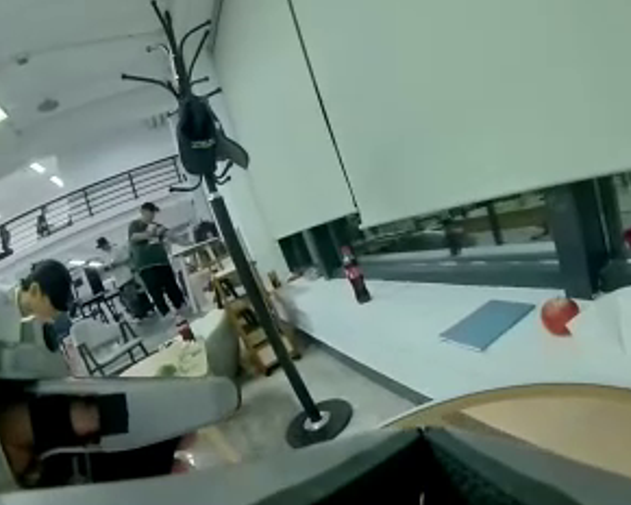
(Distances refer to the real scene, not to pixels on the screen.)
* **Euclidean pixel (305, 373)–pixel (329, 236):** 85.2 cm
* **pixel (329, 236) camera range:** 214.8 cm
* **distance between pixel (316, 388) and pixel (623, 334):** 148.2 cm
* **distance from camera to pixel (536, 260):** 82.6 cm
* **viewer distance to pixel (623, 334):** 37.4 cm
